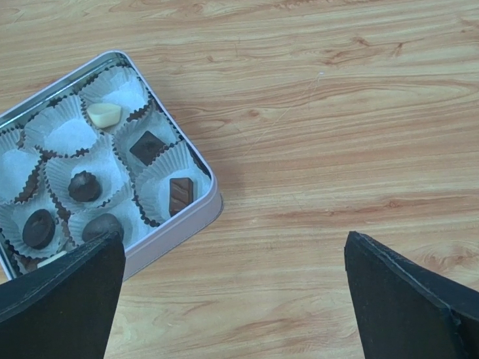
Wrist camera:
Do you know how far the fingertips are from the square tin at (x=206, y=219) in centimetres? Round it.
23 cm.
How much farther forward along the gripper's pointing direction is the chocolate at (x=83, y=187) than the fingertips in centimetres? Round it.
17 cm.
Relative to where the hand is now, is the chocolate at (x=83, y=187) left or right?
Left.
